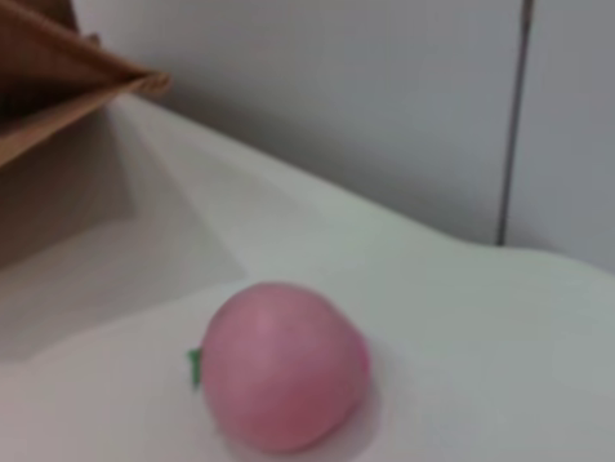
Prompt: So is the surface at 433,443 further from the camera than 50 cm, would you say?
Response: no

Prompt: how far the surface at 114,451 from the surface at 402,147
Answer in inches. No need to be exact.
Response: around 9 in

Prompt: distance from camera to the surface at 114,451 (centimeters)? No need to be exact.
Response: around 32 cm

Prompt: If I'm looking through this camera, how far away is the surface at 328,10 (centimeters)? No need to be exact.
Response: around 42 cm

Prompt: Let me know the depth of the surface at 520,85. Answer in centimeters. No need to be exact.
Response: around 36 cm

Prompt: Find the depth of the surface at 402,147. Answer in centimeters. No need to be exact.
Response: around 44 cm

